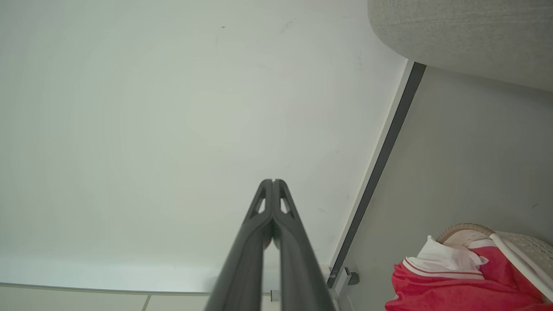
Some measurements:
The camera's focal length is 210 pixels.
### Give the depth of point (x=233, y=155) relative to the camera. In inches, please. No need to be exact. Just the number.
29

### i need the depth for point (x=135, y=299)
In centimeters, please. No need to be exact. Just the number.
93

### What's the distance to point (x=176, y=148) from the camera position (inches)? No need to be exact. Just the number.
28

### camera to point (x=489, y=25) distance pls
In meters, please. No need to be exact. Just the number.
0.16

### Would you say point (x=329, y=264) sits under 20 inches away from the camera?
no

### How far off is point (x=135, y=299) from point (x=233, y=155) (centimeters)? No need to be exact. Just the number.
82

